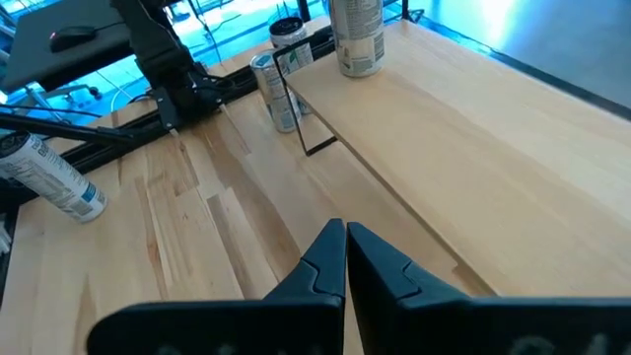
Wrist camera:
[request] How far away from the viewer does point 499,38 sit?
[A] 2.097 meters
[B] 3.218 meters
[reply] [A]
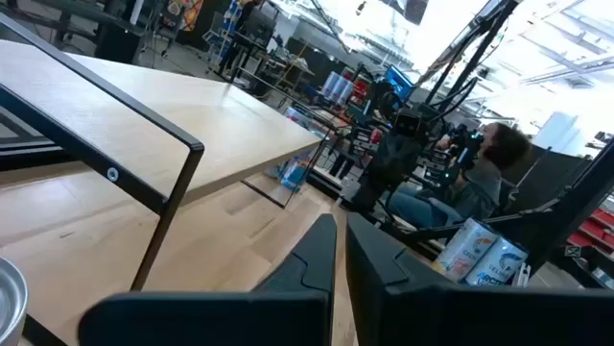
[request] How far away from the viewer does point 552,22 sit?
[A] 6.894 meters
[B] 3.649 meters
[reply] [B]
